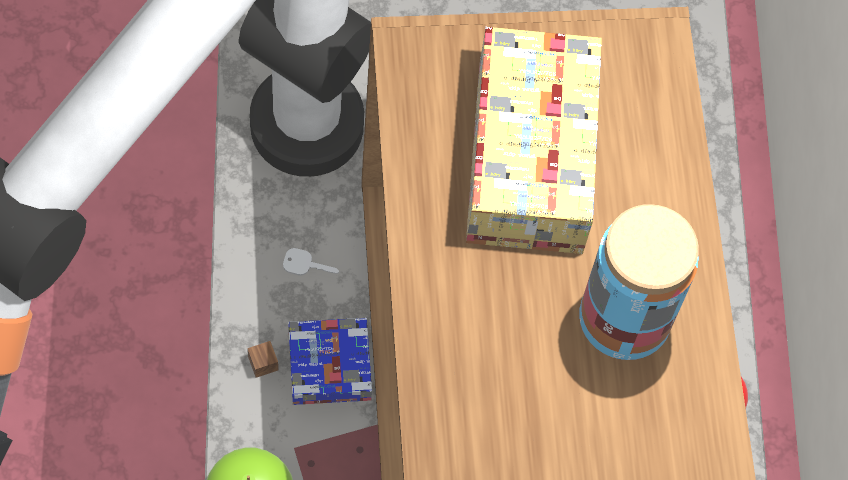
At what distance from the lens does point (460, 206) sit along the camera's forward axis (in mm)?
1668

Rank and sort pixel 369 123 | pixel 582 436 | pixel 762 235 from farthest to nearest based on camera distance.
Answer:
pixel 762 235 → pixel 369 123 → pixel 582 436

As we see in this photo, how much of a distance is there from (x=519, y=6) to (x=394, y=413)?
1.572ft

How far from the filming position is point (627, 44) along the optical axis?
1.74 metres

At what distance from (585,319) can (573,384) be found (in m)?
0.05

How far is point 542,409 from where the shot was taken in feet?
5.24

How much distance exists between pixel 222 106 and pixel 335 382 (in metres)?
0.33

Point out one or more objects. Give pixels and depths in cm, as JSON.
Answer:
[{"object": "key", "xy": [303, 263], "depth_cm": 199.0}, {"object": "box", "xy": [535, 141], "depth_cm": 162.4}]

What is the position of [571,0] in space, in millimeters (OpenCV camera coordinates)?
(156, -254, 2136)

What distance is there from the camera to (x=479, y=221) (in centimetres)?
161.4

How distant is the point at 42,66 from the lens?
276.4 centimetres

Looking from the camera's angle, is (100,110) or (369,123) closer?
(100,110)

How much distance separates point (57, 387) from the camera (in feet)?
8.44

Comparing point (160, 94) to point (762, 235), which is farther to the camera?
point (762, 235)

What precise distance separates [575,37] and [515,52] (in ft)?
0.17

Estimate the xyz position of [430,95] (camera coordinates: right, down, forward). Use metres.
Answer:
(0.006, -0.123, 1.710)

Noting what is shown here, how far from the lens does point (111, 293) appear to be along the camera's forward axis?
2.63 metres

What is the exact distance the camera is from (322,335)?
1.93 meters
